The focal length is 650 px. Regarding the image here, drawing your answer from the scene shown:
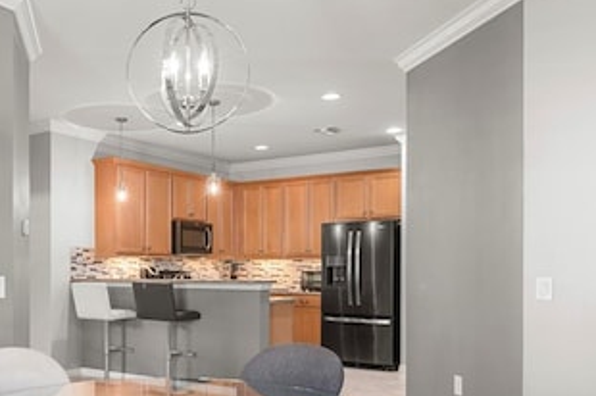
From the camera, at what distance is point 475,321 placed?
13.2ft

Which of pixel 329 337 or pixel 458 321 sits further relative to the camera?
pixel 329 337

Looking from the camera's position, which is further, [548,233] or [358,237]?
[358,237]

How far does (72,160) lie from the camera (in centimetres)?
664

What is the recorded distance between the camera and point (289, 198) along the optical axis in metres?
8.49

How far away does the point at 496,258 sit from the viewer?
388cm

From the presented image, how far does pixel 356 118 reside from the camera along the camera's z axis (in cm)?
661

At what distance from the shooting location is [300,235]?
8344mm

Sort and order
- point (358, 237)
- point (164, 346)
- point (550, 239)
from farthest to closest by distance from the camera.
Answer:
point (358, 237)
point (164, 346)
point (550, 239)

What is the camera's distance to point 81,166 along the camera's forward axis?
677 centimetres

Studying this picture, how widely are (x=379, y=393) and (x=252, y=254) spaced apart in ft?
10.2

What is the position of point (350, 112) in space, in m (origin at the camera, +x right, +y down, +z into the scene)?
(0.46, -0.77, 6.38)

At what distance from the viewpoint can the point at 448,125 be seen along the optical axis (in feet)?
14.5

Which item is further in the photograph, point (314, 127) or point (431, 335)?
point (314, 127)

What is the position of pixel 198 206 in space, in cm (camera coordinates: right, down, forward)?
(-126, 11, 822)

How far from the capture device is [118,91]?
537 centimetres

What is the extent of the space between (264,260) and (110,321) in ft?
9.89

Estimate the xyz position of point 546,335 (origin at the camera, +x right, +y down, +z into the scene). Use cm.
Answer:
(126, 72, 357)

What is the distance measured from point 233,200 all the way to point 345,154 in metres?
1.59

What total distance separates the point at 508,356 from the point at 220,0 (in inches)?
98.8

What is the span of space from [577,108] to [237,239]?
18.4ft

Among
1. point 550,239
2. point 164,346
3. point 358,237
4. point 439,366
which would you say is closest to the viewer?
point 550,239

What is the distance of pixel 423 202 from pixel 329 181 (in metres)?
3.60
